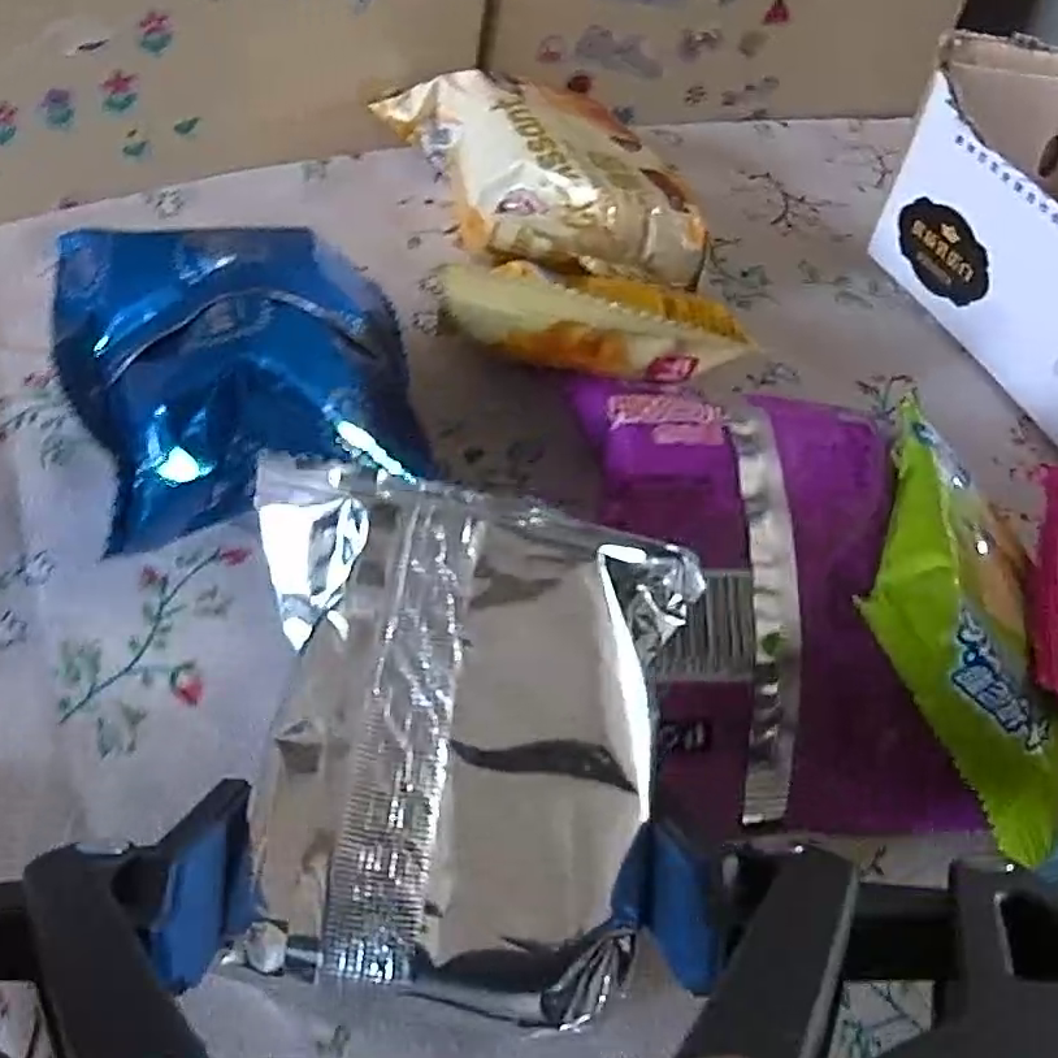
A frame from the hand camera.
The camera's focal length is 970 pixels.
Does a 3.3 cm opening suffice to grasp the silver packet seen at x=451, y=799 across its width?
no
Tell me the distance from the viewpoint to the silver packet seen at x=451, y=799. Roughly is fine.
13 cm
